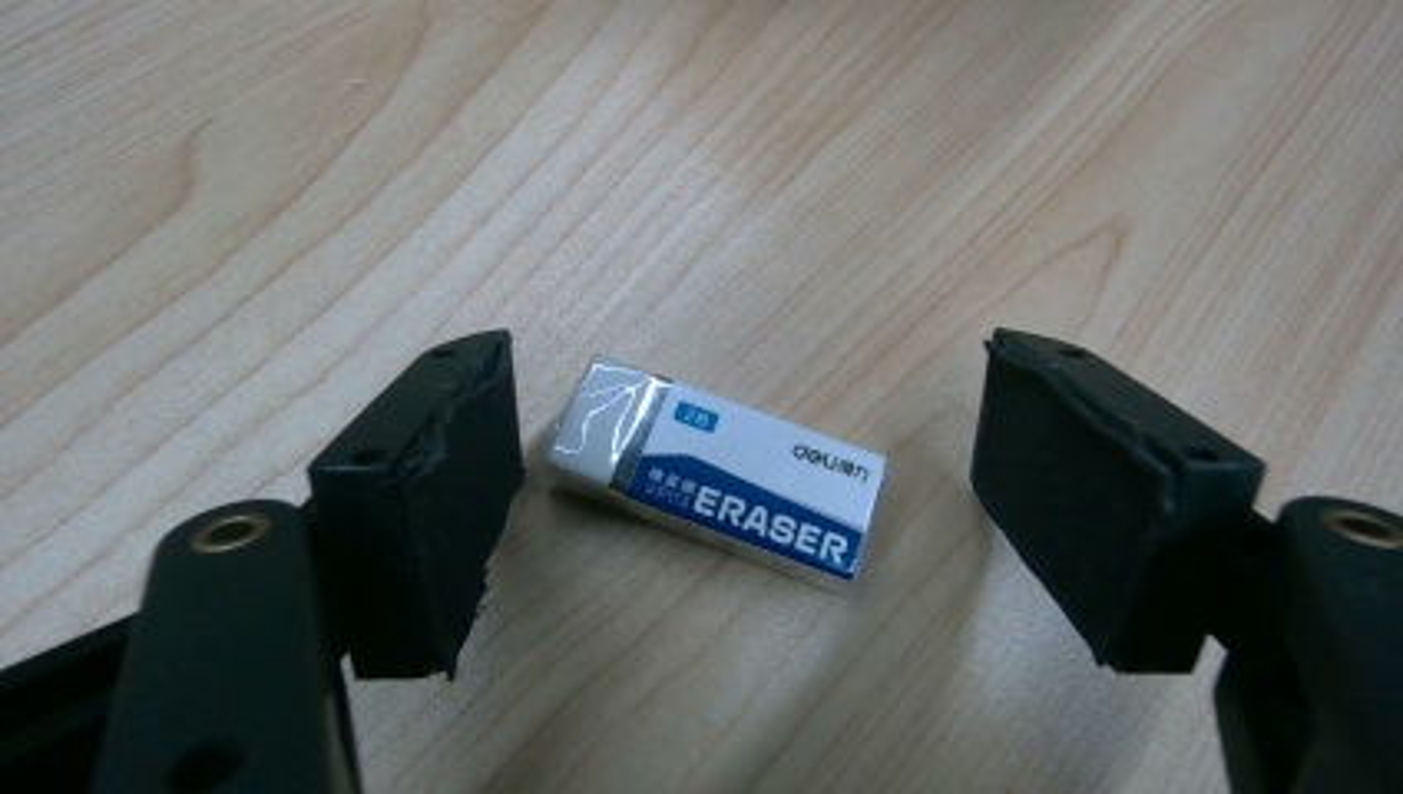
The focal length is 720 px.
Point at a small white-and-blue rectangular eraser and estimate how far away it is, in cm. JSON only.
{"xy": [719, 471], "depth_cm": 9.4}
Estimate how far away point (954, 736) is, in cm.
9.4
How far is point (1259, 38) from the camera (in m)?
0.15
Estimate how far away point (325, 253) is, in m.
0.12
